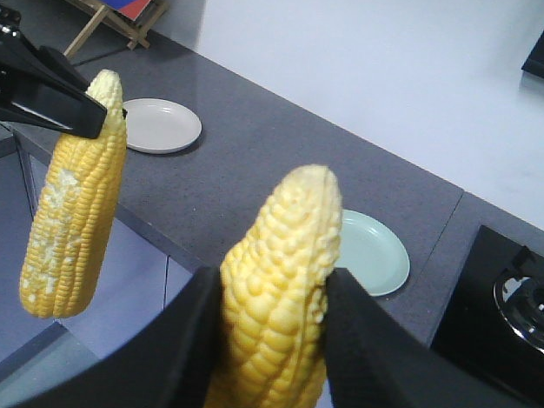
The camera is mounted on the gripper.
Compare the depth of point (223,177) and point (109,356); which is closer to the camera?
It's point (109,356).
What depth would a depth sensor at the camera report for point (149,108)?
About 39.3 in from the camera.
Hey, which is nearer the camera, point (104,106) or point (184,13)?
Point (104,106) is closer.
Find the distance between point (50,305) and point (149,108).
About 30.1 in, straight-line.
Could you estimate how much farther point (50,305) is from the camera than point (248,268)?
It's 7.6 in farther away.
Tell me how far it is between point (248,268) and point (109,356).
roughly 1.7 in
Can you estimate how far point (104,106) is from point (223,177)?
I get 23.8 in.
